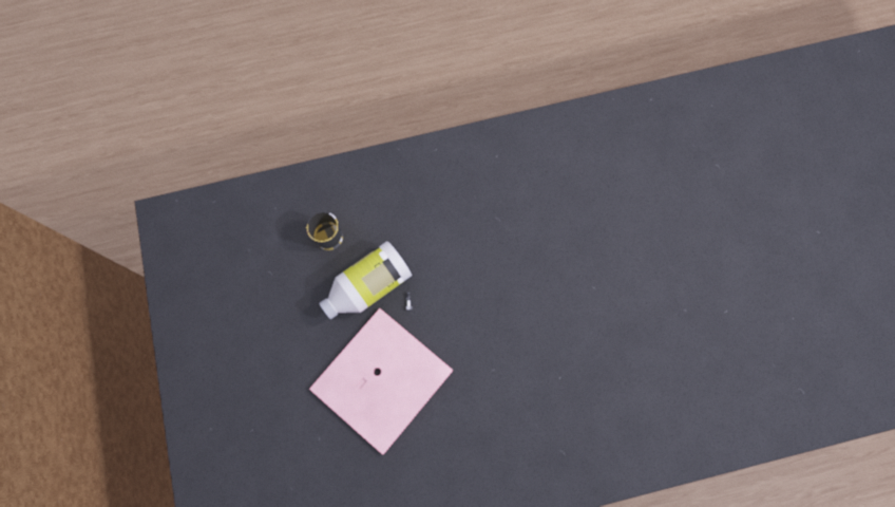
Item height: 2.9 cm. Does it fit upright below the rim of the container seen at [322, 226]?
yes

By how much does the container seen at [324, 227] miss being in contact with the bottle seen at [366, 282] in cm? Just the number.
4.9

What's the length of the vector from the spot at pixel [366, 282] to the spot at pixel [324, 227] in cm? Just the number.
14.4

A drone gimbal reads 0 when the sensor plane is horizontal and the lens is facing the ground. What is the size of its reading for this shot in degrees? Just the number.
15

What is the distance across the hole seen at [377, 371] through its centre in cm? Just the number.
1.3

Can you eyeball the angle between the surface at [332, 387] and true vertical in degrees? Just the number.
90

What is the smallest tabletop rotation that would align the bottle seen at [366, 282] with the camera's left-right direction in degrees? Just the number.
36

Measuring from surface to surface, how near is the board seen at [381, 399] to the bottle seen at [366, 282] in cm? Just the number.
1.5

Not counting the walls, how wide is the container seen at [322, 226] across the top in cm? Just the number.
4.6

